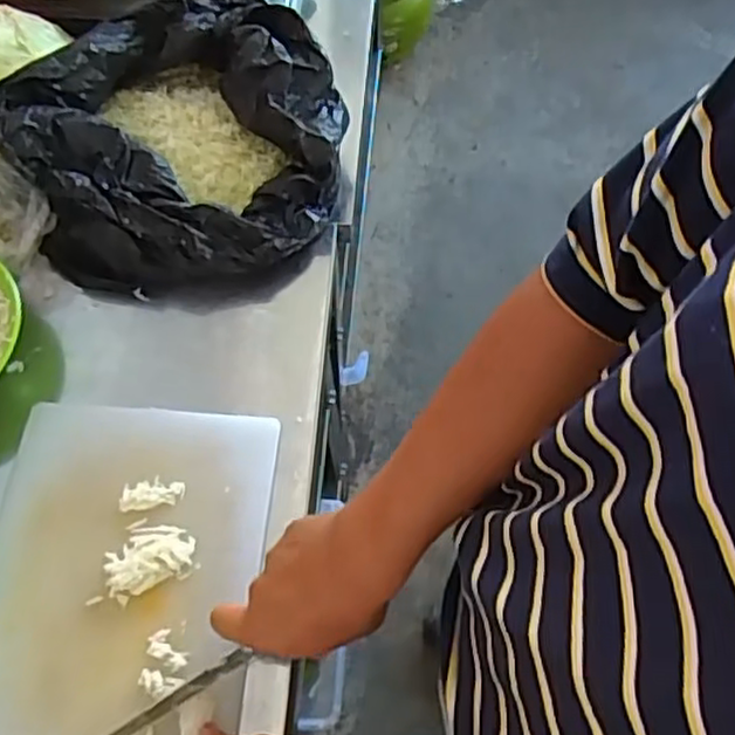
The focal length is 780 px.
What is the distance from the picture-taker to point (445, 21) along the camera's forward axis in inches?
73.05

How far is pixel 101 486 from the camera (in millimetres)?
636

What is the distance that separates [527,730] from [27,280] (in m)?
0.567

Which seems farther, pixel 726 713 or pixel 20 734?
pixel 20 734

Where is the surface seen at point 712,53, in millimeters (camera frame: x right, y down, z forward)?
(883, -806, 1861)

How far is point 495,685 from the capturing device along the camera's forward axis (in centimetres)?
41.3

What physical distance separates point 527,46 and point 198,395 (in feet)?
5.105

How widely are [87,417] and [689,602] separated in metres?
0.516

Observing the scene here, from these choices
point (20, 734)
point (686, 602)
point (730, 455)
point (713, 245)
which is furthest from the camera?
point (20, 734)

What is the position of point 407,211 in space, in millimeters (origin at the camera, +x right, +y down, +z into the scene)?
(87, -344, 1643)

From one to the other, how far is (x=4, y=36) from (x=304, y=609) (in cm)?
57.4

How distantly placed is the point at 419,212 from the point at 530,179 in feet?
0.879

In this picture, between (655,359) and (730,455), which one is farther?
(655,359)

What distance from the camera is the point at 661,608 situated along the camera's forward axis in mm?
290

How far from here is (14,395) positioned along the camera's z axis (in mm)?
684

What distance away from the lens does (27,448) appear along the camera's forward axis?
0.655 metres

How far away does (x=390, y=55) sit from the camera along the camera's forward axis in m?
1.743

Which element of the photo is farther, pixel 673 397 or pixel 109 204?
pixel 109 204

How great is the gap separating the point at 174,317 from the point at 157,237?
8.4cm

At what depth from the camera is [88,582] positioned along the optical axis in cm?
61.1

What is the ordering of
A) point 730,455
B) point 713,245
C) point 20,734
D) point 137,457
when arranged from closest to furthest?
point 730,455, point 713,245, point 20,734, point 137,457

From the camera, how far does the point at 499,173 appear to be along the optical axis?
167.8 cm

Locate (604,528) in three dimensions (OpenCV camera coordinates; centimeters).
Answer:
(9.5, 6.2, 32.5)
